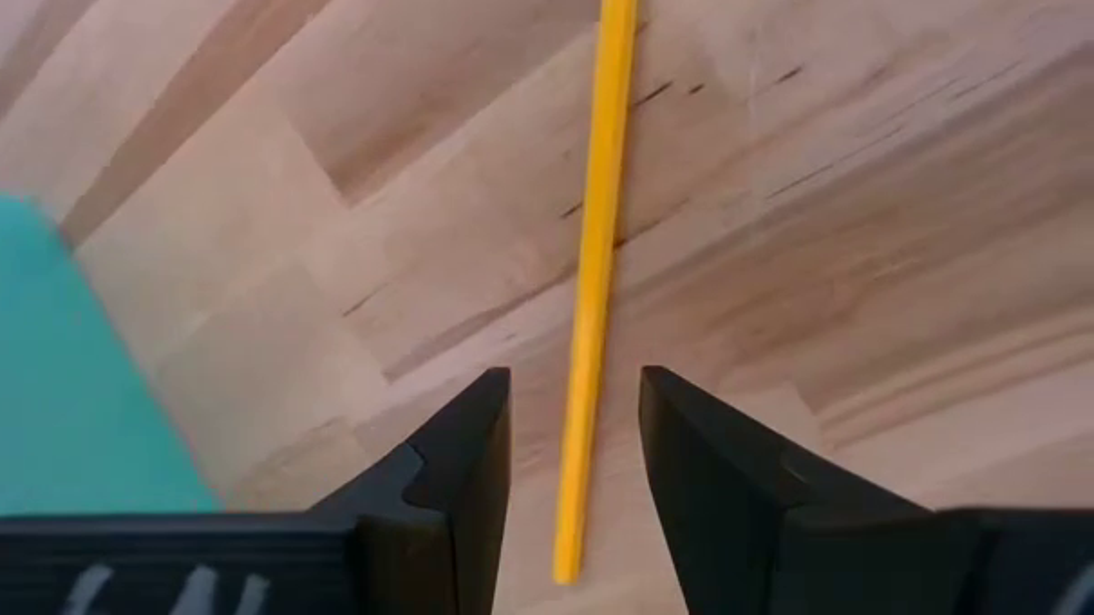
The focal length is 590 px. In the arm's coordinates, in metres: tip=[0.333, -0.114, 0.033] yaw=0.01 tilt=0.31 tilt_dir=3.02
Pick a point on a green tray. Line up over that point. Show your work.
Green tray: pixel (28, 362)
Going straight down, the gripper lands at: (621, 312)
Error right in the picture ≈ -0.170 m
Error up in the picture ≈ -0.023 m
Picture right, in the arm's axes = (cos(yaw), sin(yaw)) = (cos(0.01), sin(0.01)) = (1.000, 0.010)
Picture up, in the arm's axes = (-sin(yaw), cos(yaw)) = (-0.010, 1.000)
Move = error right · picture right + error up · picture up = -0.170 · (1.000, 0.010) + (-0.023) · (-0.010, 1.000) = (-0.170, -0.025) m
Goal = tip + move = (0.333, -0.114) + (-0.170, -0.025) = (0.163, -0.139) m
Distance to move = √((-0.170)² + (-0.025)²) = 0.172 m
Lined up before moving (within 0.02 m)? 0.172 ≥ 0.02, so no
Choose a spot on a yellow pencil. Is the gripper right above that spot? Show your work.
Yellow pencil: pixel (592, 255)
Going straight down, the gripper lands at: (621, 312)
Error right in the picture ≈ -0.007 m
Error up in the picture ≈ 0.016 m
Picture right, in the arm's axes = (cos(yaw), sin(yaw)) = (cos(0.01), sin(0.01)) = (1.000, 0.010)
Picture up, in the arm's axes = (-sin(yaw), cos(yaw)) = (-0.010, 1.000)
Move = error right · picture right + error up · picture up = -0.007 · (1.000, 0.010) + 0.016 · (-0.010, 1.000) = (-0.007, 0.016) m
Goal = tip + move = (0.333, -0.114) + (-0.007, 0.016) = (0.326, -0.098) m
Distance to move = √((-0.007)² + 0.016²) = 0.017 m
Lined up (within 0.02 m)? 0.017 < 0.02, so yes
